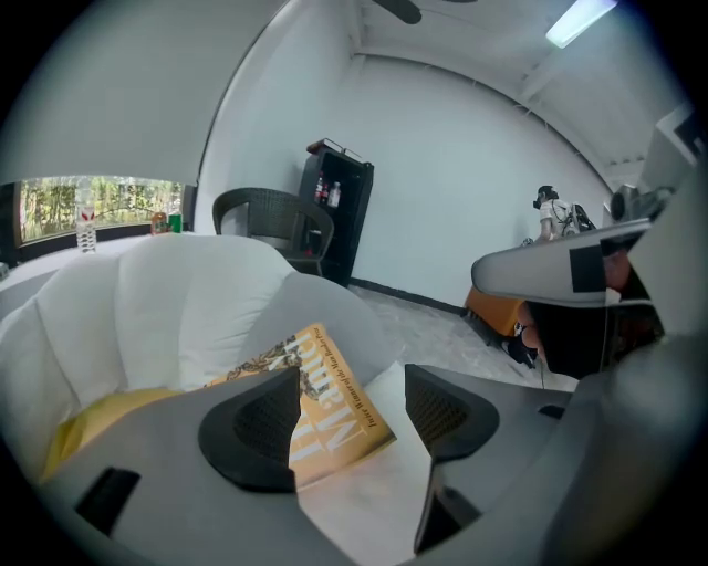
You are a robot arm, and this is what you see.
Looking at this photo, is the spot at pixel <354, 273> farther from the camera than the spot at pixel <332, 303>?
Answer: yes
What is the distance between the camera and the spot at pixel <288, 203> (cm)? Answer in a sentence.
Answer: The spot at pixel <288, 203> has a depth from the camera of 83.8 centimetres.
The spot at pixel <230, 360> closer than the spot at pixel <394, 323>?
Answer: yes
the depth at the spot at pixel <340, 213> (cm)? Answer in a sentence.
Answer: In this image, the depth of the spot at pixel <340, 213> is roughly 122.6 centimetres.
